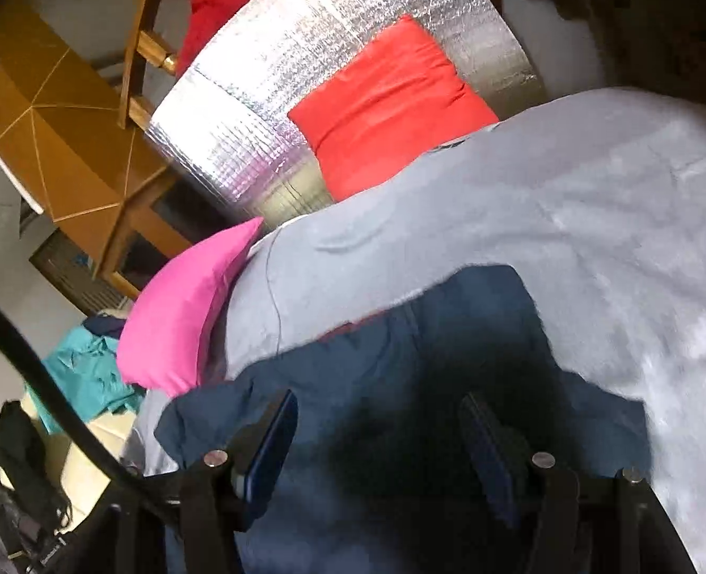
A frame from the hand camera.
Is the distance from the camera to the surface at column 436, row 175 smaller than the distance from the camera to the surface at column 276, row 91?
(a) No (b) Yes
b

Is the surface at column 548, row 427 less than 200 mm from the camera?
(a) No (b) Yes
b

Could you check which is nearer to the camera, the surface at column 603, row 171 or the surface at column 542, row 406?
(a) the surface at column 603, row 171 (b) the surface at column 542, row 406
b

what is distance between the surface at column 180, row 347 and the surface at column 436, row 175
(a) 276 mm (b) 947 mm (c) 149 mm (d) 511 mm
d

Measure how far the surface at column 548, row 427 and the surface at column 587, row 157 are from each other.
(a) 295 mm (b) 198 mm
a

